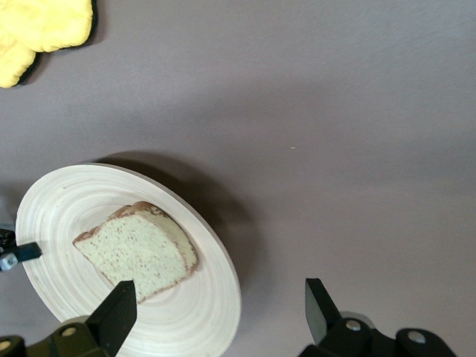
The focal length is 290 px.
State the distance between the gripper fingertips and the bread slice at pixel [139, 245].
Approx. 7.4 inches
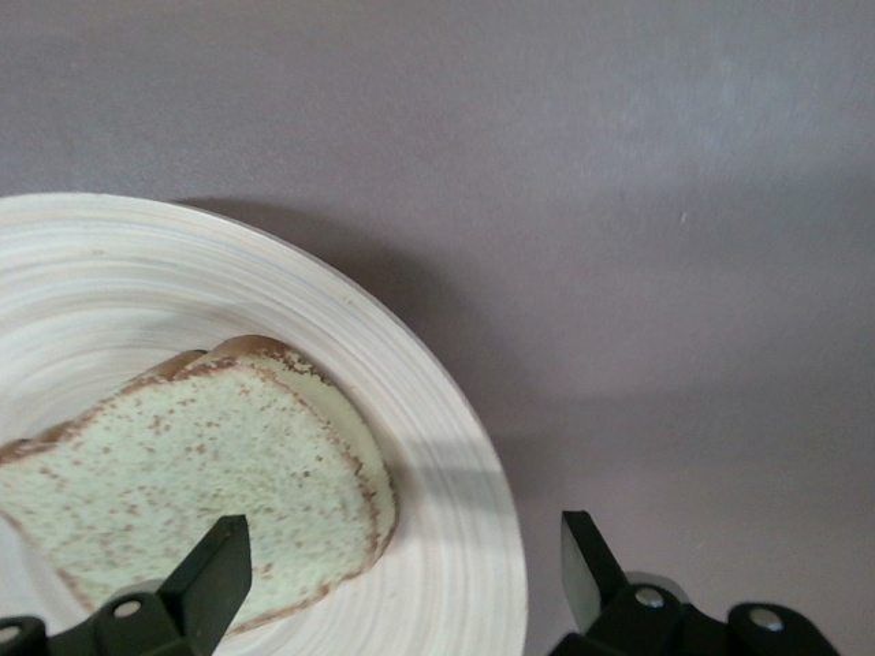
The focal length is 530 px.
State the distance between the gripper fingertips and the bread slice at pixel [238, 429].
Approx. 2.7 inches
